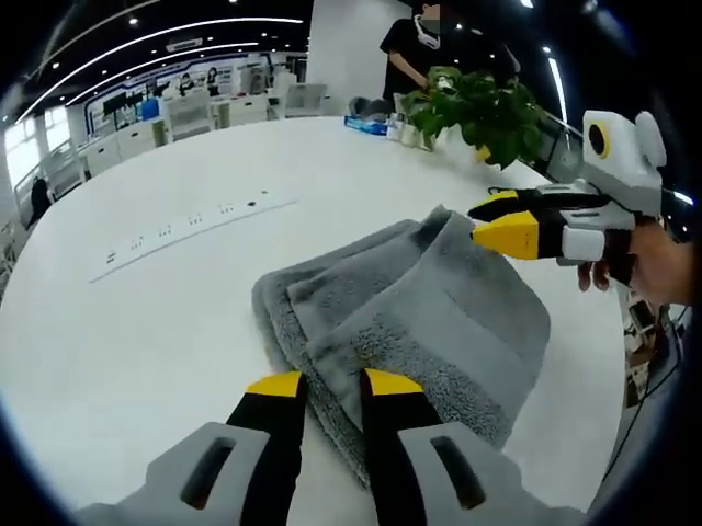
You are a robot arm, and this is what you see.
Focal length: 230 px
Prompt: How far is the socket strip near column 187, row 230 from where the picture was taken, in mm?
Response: 224

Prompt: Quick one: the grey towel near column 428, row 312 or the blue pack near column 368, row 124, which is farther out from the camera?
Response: blue pack

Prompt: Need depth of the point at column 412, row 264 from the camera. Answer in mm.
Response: 176

